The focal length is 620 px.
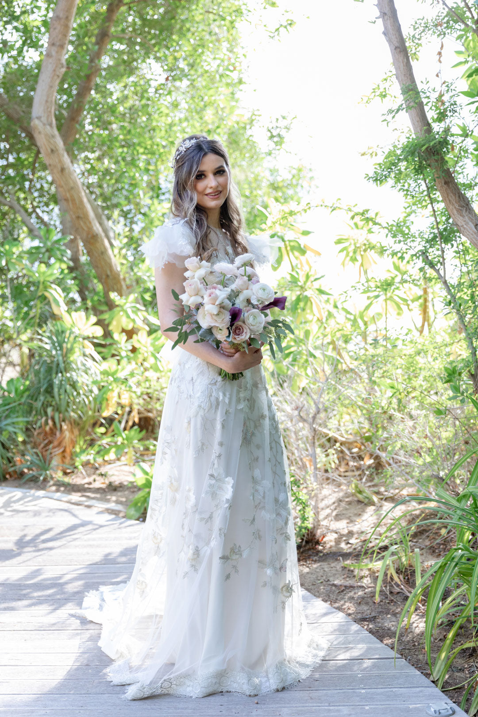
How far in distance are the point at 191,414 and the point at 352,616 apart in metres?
1.21

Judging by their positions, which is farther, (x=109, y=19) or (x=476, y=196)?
(x=109, y=19)

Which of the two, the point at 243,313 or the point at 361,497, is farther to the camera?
the point at 361,497

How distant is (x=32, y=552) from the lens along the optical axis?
3443 mm

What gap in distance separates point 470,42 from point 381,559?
2.38 metres

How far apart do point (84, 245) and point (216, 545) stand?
459cm

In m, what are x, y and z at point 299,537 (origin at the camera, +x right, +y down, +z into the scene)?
(0.34, 0.99, 3.42)

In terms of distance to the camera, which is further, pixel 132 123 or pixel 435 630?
pixel 132 123

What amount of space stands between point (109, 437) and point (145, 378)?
61 cm

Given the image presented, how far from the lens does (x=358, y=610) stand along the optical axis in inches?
107

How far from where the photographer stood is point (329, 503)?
4023 mm

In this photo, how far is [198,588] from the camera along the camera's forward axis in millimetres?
2121

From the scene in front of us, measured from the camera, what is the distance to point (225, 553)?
7.01ft

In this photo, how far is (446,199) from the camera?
2717 mm

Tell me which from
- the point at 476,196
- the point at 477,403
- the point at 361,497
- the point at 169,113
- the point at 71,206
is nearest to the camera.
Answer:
the point at 477,403

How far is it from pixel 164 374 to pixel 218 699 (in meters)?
3.36

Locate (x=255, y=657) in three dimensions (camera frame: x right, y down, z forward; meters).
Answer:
(0.06, 1.03, 2.14)

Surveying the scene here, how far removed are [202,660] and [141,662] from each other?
0.26 meters

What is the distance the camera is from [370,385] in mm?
3496

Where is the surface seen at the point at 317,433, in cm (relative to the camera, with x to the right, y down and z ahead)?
(46, 44, 361)

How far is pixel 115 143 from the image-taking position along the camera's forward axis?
695 centimetres

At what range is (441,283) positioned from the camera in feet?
10.4

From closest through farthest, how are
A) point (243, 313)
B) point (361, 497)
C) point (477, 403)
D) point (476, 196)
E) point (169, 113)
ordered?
point (243, 313) → point (477, 403) → point (476, 196) → point (361, 497) → point (169, 113)
